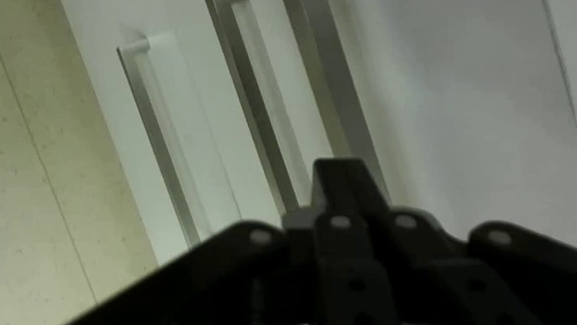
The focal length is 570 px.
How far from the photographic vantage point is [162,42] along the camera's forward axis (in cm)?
57.2

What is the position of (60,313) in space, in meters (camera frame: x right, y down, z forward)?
(-0.354, 0.235, 0.869)

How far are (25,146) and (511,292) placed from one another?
0.87 metres

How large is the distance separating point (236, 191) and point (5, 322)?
52.3 centimetres

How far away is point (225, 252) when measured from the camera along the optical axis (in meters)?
0.12

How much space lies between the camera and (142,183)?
31.15 inches

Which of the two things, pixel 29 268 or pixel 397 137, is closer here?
pixel 397 137

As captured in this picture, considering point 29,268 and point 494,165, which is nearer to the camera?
point 494,165

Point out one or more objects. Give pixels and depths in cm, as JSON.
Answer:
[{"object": "top drawer", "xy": [448, 48], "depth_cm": 27.1}, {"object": "grey bar handle", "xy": [316, 33], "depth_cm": 28.4}]

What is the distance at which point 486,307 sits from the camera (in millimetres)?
97

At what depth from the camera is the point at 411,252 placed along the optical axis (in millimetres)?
119

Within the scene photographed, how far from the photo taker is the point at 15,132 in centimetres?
83.7

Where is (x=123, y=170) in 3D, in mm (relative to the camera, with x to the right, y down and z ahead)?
(-251, 12, 850)

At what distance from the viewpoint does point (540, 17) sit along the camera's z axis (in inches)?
9.12

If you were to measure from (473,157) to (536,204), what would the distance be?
0.03 metres

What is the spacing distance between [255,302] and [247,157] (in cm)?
36.4

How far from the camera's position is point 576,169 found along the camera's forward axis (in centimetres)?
24.6
